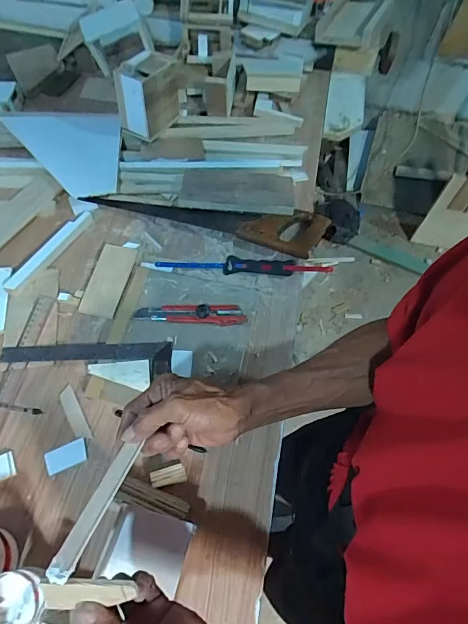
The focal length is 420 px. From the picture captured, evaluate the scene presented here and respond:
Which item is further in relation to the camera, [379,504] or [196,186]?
[196,186]

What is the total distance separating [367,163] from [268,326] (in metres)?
1.435

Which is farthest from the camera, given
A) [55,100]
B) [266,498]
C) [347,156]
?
[347,156]

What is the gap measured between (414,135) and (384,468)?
178.5 centimetres

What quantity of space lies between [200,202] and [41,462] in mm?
494

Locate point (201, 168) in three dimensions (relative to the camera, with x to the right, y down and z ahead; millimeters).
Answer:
(-65, -284, 821)

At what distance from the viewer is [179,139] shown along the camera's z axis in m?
0.872

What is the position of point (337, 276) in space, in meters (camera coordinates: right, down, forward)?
(0.410, -0.140, 1.640)

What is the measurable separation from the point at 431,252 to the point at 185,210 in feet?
4.359

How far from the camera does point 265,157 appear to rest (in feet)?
2.783

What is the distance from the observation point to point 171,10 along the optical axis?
97.5 centimetres

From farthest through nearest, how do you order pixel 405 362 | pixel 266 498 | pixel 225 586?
pixel 266 498, pixel 225 586, pixel 405 362

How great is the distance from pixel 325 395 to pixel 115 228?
51.7cm

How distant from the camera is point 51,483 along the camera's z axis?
1.774ft

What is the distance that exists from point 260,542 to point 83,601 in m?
0.260

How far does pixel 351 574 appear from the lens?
1.005 feet

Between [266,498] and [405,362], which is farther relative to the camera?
[266,498]

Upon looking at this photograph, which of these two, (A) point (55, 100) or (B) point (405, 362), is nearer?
(B) point (405, 362)

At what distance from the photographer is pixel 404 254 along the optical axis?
1722 mm

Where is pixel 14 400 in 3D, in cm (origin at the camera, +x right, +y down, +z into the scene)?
(-31.4, 12.6, 59.3)

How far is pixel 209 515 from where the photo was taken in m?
0.529

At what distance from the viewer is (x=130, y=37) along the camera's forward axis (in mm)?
835

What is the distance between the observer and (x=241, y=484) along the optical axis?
0.547 meters
